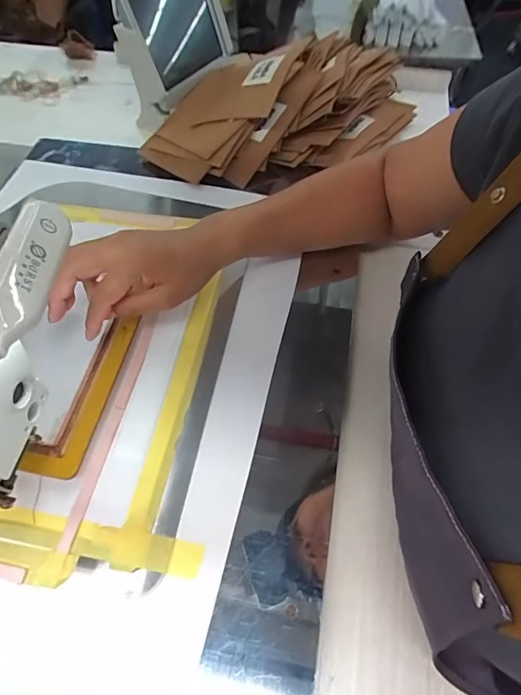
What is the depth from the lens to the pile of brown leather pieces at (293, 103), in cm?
56.1
